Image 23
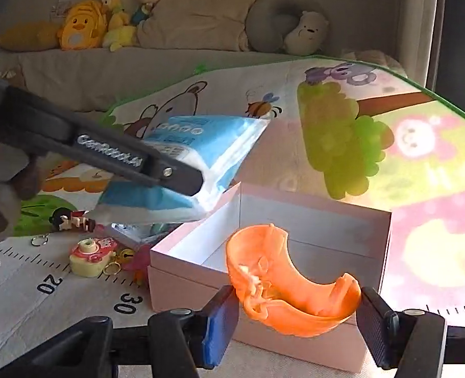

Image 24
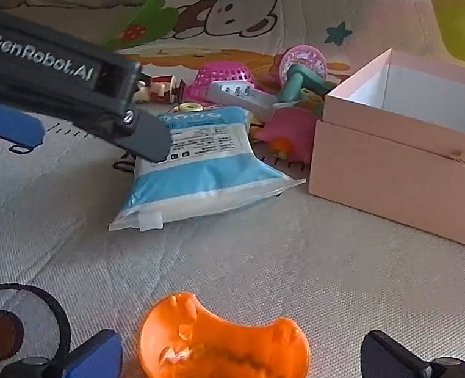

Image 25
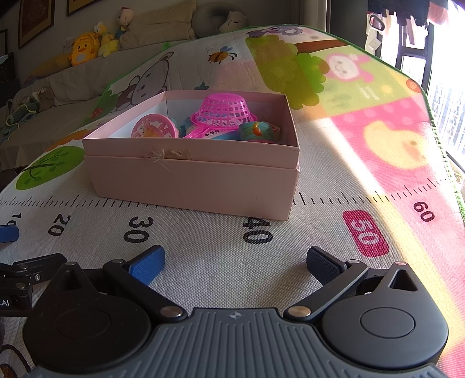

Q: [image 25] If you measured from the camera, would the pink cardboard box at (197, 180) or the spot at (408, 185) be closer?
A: The pink cardboard box at (197, 180)
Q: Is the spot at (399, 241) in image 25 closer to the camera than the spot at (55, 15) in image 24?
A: Yes
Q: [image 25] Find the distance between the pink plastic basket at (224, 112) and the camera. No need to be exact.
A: ~24 centimeters
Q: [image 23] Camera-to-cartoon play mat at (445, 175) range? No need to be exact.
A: ~49 centimeters
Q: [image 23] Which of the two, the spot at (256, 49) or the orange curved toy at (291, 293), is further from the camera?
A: The spot at (256, 49)
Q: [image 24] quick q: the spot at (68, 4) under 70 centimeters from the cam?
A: No
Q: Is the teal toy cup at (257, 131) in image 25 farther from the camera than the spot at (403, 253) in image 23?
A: No
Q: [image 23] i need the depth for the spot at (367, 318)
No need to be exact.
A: ~11 centimeters
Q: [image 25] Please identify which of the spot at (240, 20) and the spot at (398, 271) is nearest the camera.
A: The spot at (398, 271)
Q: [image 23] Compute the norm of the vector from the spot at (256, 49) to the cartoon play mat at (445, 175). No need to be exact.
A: ~103 centimeters
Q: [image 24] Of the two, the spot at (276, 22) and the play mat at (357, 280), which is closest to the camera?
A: The play mat at (357, 280)
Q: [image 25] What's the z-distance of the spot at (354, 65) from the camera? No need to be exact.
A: ~35 centimeters
